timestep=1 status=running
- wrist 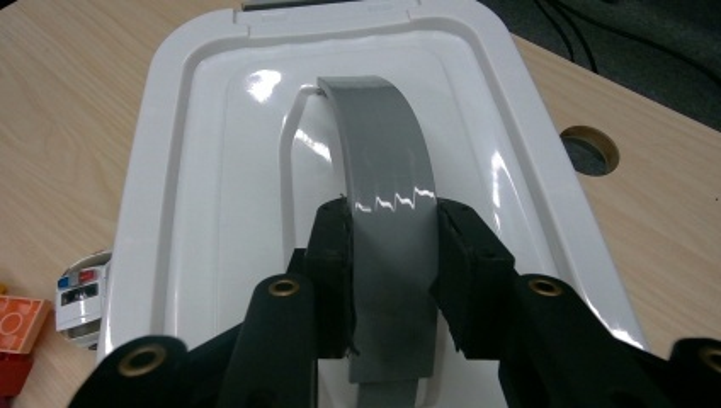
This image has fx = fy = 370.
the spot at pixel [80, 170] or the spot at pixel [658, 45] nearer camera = the spot at pixel [80, 170]
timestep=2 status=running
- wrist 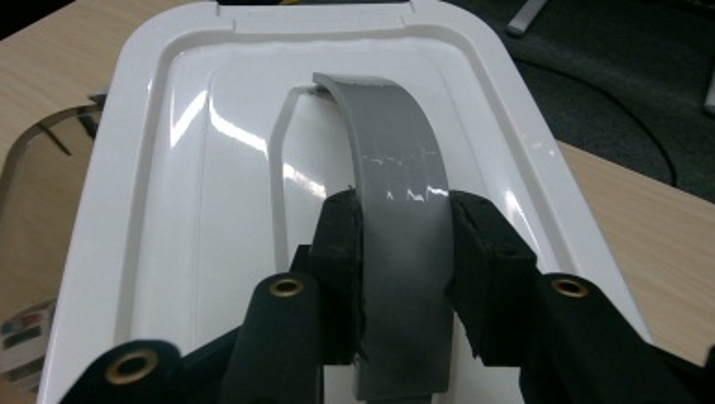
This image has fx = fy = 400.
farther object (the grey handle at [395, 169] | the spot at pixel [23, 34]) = the spot at pixel [23, 34]
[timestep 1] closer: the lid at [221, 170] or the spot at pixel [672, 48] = the lid at [221, 170]
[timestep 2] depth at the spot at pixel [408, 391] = 3.3 inches
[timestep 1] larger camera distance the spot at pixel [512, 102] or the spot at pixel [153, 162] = the spot at pixel [512, 102]
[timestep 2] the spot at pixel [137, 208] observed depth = 5.2 inches
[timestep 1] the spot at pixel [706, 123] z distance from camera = 42.9 inches
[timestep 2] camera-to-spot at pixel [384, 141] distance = 3.7 inches
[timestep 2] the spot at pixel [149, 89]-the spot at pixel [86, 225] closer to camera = the spot at pixel [86, 225]
